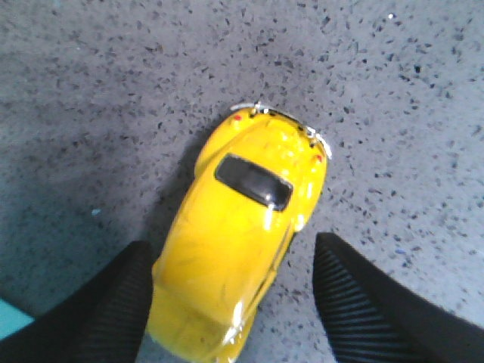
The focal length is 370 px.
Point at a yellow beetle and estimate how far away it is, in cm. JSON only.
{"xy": [254, 192], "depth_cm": 11.8}
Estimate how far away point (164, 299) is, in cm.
13.2
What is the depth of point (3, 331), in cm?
18.0
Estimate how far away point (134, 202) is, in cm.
16.7
